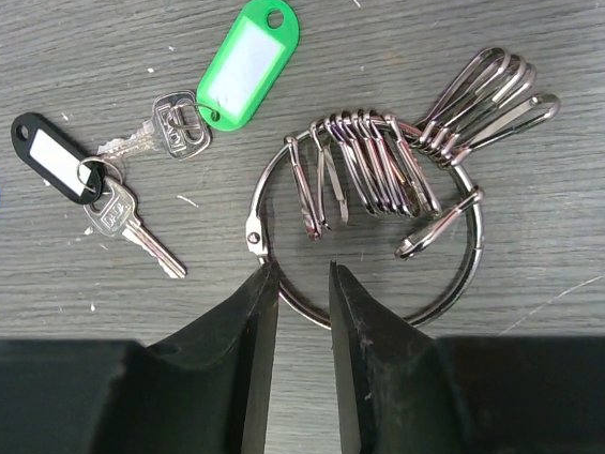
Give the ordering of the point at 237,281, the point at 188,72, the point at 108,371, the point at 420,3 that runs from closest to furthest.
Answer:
the point at 108,371
the point at 420,3
the point at 188,72
the point at 237,281

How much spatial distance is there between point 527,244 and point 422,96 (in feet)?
0.20

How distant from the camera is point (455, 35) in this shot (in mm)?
129

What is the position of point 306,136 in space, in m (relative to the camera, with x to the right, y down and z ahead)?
(0.002, -0.032, 0.148)

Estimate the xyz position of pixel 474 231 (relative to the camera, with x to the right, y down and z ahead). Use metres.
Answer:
(0.059, 0.002, 0.142)

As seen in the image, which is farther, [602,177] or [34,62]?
[34,62]

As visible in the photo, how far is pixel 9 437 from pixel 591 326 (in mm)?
167

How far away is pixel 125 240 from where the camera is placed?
0.18 metres

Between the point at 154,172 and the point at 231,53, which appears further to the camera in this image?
the point at 154,172

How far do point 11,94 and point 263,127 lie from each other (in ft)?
0.37

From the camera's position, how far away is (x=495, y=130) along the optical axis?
0.13 meters

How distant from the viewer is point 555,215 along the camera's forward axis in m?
0.14

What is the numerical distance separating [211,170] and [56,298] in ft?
0.35

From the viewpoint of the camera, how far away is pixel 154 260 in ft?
0.59

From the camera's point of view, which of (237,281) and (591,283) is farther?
(237,281)

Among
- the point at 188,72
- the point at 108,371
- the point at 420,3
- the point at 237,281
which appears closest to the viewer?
the point at 108,371

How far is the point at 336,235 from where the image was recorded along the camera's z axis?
0.516ft

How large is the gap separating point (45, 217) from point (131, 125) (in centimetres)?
6.4

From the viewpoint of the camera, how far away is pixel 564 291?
0.14 m

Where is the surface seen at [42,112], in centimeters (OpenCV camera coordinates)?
(-10.8, -4.7, 17.4)

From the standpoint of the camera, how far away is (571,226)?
0.14 m

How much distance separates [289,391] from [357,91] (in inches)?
4.99

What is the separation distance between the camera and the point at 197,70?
0.500 feet
